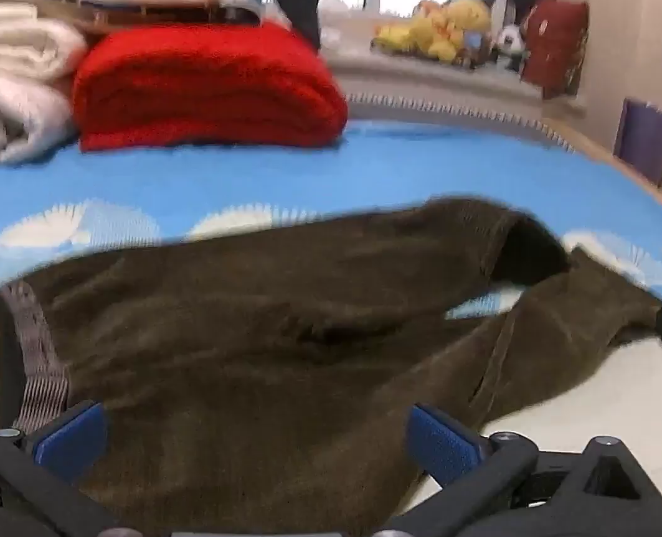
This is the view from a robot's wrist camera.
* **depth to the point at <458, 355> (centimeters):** 42.1
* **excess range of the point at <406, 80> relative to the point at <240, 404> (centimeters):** 104.1
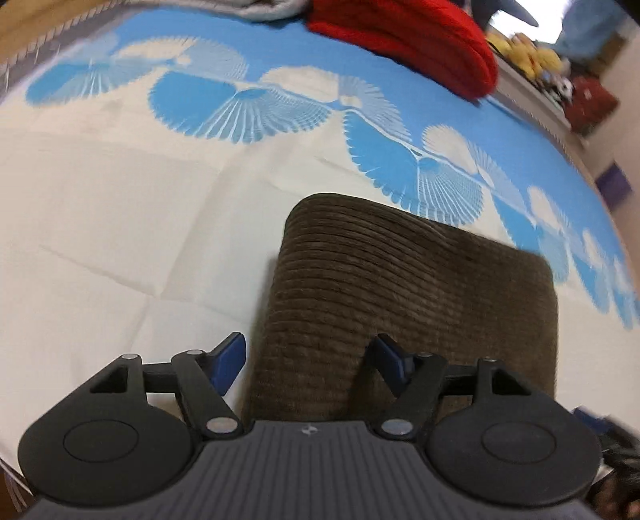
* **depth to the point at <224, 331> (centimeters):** 21.9
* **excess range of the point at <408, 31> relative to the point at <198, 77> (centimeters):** 19.0
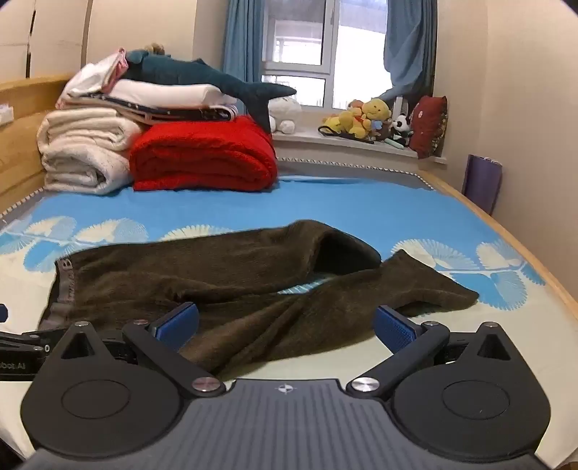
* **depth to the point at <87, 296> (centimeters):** 41.4
